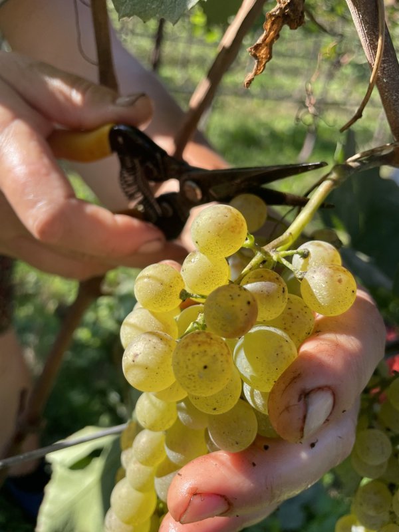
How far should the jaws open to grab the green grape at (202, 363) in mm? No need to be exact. 18 mm.
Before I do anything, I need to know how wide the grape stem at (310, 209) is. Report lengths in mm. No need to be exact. 4 mm.
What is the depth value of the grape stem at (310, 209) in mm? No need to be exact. 260 mm.
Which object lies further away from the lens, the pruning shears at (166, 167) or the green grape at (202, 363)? The pruning shears.
